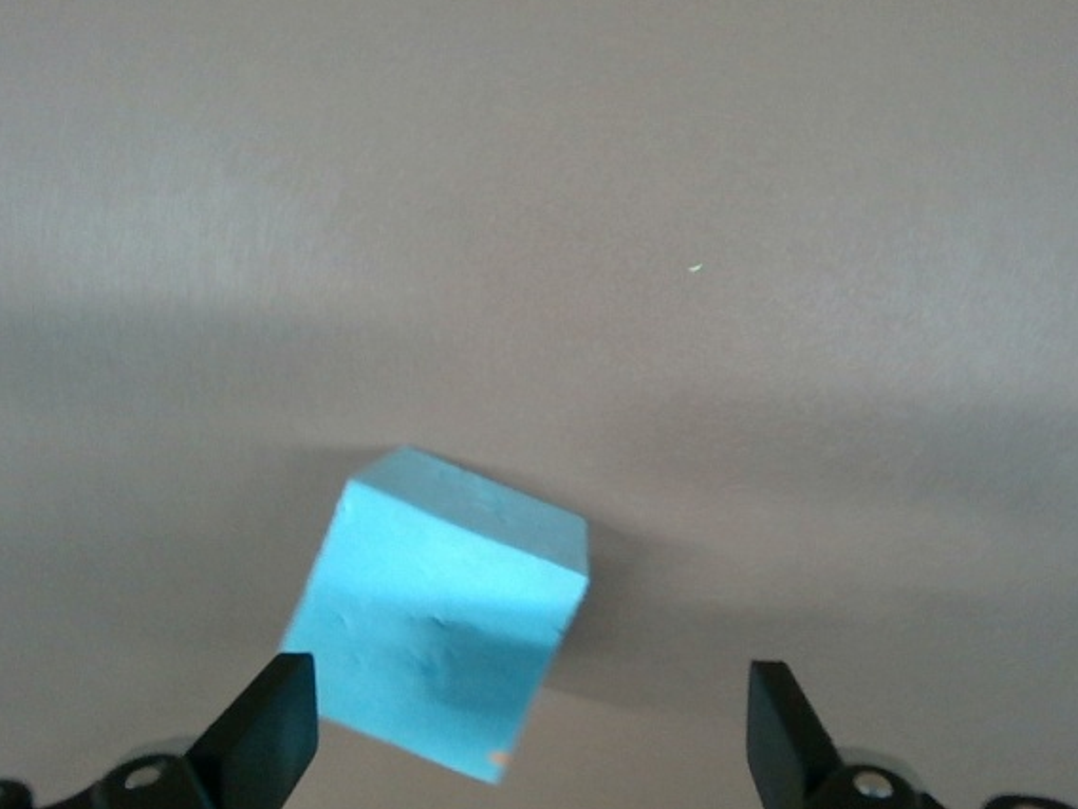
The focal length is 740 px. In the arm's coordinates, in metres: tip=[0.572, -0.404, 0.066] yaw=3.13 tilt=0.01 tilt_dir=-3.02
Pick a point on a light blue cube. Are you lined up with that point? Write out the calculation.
Light blue cube: pixel (439, 612)
Spot straight below the gripper: (535, 672)
Offset right in the image ≈ -0.023 m
Offset up in the image ≈ 0.016 m
Image right, in the arm's axes = (cos(yaw), sin(yaw)) = (cos(3.13), sin(3.13)) = (-1.000, 0.012)
Image up, in the arm's axes = (-sin(yaw), cos(yaw)) = (-0.012, -1.000)
Move = offset right * image right + offset up * image up = -0.023 * (-1.000, 0.012) + 0.016 * (-0.012, -1.000) = (0.023, -0.016) m
Target = tip + move = (0.572, -0.404) + (0.023, -0.016) = (0.595, -0.420) m
Distance to move = sqrt(0.023^2 + (-0.016)^2) = 0.028 m
Lined up (within 0.02 m)? 0.028 >= 0.02, so no
